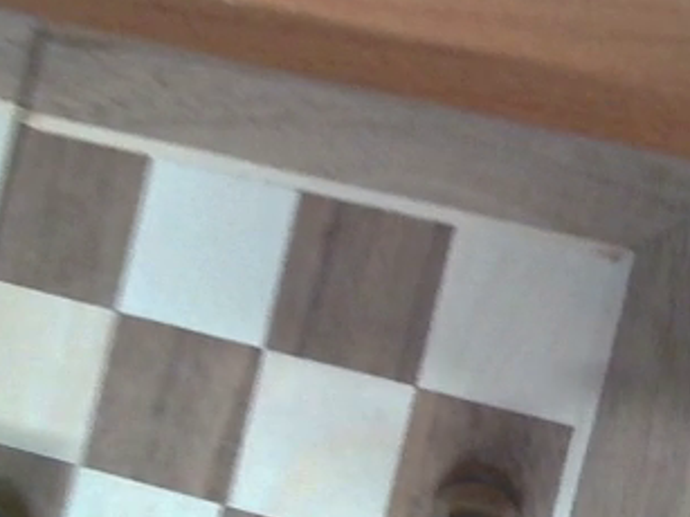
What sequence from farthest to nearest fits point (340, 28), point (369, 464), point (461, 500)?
point (340, 28), point (369, 464), point (461, 500)

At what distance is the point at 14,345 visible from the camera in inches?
6.98

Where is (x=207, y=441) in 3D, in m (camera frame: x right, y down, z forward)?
(-0.026, 0.035, 0.169)

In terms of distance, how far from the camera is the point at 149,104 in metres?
0.174

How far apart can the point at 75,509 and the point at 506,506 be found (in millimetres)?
86

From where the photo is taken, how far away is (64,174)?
0.177 metres

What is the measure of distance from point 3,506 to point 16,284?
0.142ft

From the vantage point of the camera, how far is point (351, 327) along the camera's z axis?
16.5 cm

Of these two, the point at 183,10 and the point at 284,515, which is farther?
the point at 183,10

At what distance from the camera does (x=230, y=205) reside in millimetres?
170

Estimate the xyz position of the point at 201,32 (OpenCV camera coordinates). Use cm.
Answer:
(-3.2, -5.0, 20.1)

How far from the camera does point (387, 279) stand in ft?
0.538

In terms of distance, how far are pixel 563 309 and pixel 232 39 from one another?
9.6cm

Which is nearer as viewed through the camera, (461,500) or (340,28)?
(461,500)

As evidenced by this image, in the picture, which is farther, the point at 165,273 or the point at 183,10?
the point at 183,10

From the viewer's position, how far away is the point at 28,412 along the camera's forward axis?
17.6 cm

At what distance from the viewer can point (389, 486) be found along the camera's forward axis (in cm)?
16.2

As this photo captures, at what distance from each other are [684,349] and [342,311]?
0.206 ft

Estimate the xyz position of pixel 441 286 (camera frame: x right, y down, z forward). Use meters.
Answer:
(0.018, 0.005, 0.162)

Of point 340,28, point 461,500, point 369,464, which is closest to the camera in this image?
point 461,500

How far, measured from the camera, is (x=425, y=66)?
190 mm

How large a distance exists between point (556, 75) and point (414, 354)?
68mm
